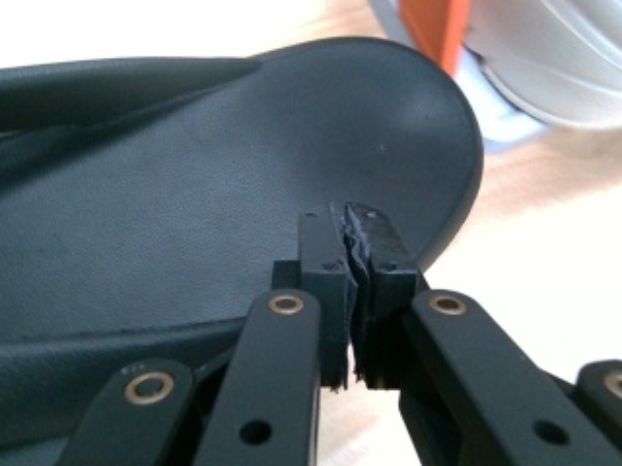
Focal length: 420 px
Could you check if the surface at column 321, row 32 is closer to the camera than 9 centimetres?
no

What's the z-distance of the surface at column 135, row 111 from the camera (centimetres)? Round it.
14 centimetres

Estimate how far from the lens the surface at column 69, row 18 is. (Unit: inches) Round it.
6 inches

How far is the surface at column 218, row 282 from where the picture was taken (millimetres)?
123 millimetres

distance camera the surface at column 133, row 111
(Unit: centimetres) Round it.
14 centimetres

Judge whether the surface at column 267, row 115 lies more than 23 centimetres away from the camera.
no

